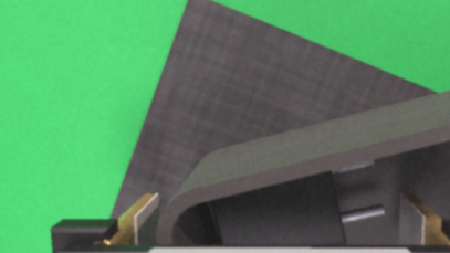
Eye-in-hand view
The gripper should point straight at the charger. How far must it move in each in-plane direction in cm? Format: JSON Count right and up as positive.
Answer:
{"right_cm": 0.4, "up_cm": 0.9}
What lateral offset separates the surface at (302, 72) from the gripper's fingertips in cm? Format: JSON Use signs: + is right.
Answer:
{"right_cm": 0.9}
How far away along the pointing direction is the surface at (302, 72) from the gripper fingertips in cm? Format: JSON
Answer:
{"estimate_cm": 1.4}
